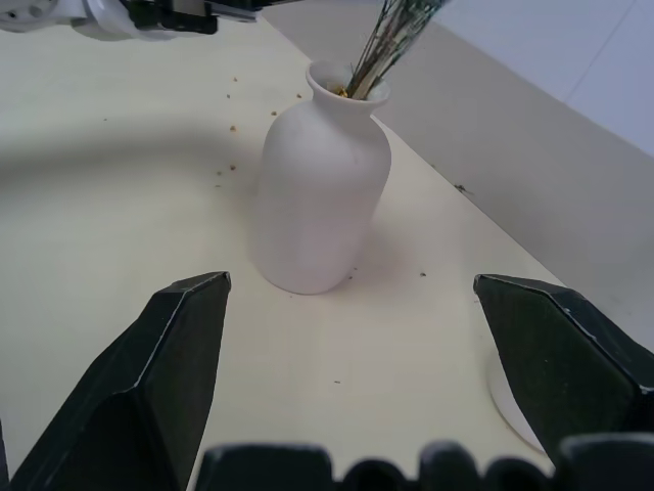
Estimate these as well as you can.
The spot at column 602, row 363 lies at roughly 6 centimetres from the camera.
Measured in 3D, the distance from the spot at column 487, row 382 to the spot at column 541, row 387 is 22 centimetres.
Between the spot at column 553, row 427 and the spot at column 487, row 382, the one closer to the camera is the spot at column 553, row 427.
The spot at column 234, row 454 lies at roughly 5 centimetres from the camera.
